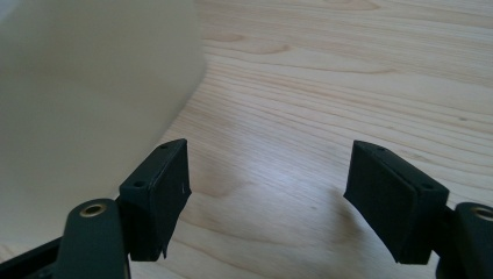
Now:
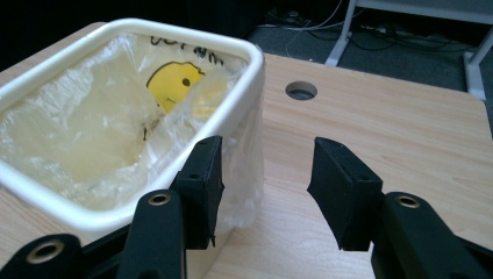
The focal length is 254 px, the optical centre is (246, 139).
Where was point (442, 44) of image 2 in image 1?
out of view
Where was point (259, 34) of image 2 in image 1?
out of view
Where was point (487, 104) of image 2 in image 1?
out of view
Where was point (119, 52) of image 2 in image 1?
out of view
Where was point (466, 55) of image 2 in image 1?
out of view
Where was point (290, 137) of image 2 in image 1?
[469, 33]
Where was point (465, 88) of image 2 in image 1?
out of view
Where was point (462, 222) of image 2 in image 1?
out of view
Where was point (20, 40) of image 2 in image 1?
out of view
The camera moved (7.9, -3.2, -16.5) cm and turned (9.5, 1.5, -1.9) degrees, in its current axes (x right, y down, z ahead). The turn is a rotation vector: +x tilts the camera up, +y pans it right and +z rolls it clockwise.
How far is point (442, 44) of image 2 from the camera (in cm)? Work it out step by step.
Same point in image 1: out of view, so can't triangulate
Depth by eye: about 167.8 cm
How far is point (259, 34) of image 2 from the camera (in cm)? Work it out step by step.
Same point in image 1: out of view, so can't triangulate
Depth by eye: about 188.2 cm
